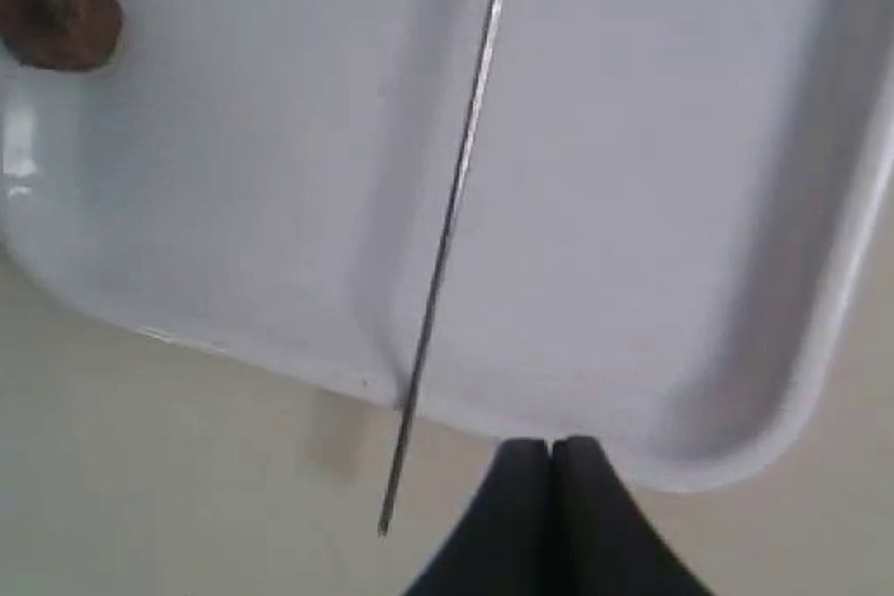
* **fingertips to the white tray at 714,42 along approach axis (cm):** 7.3
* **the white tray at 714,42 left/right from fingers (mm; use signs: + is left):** -34
